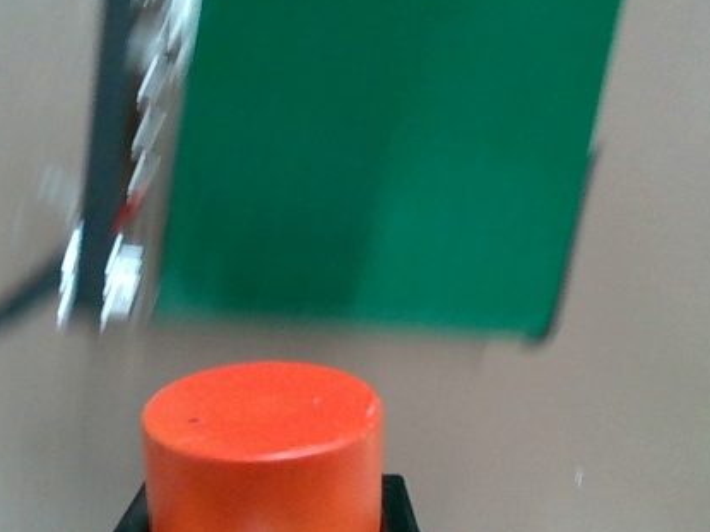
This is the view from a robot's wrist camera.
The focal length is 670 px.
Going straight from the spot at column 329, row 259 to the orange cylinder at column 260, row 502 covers 120 millimeters.
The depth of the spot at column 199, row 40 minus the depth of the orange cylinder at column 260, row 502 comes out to 80 millimeters.
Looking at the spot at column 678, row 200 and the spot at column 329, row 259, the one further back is the spot at column 678, row 200.
